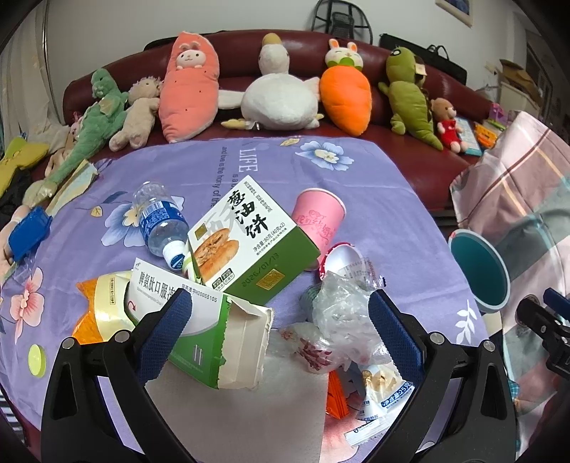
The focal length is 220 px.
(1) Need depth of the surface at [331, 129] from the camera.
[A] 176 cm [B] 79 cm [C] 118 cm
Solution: B
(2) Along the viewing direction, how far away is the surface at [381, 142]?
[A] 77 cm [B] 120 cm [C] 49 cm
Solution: A
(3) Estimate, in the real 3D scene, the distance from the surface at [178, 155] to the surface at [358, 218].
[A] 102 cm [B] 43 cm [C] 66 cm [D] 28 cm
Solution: B
